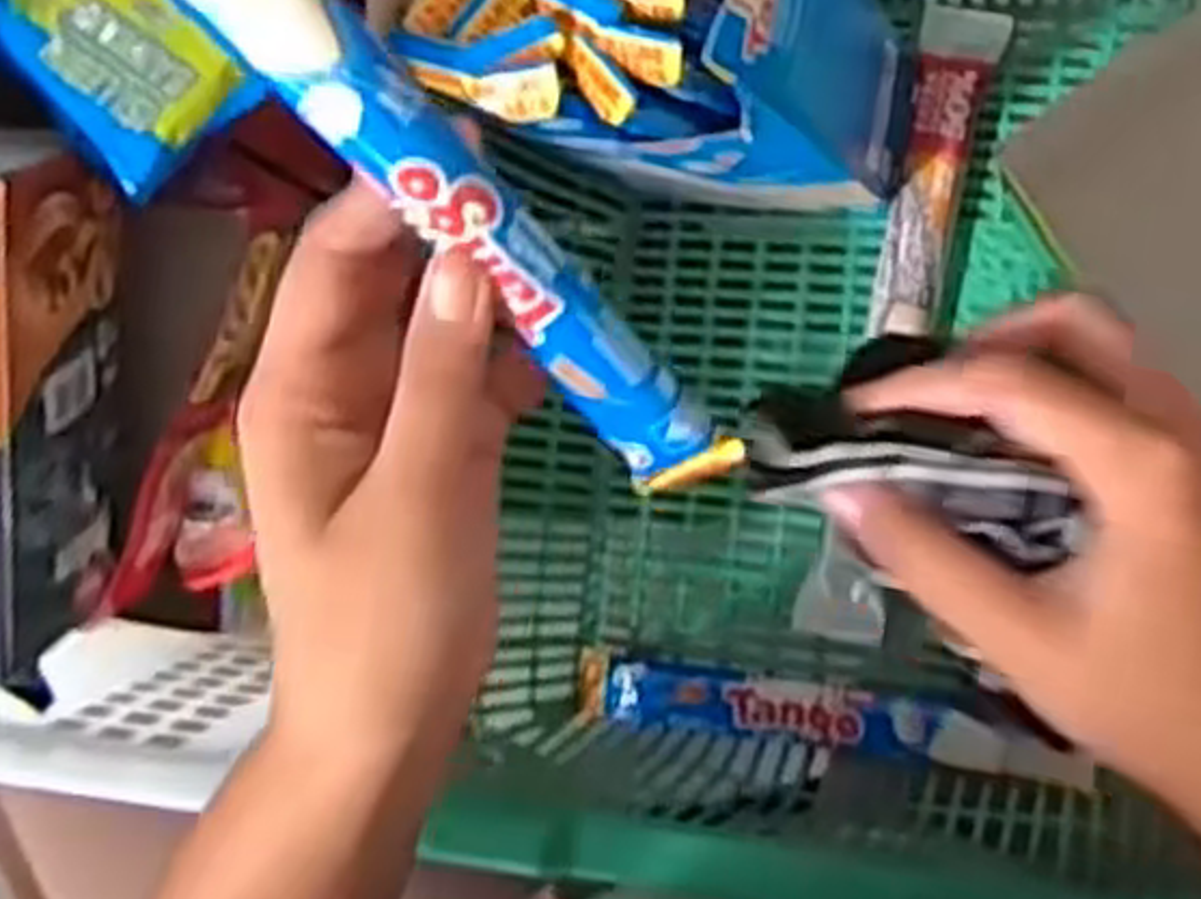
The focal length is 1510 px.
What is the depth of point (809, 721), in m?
0.526
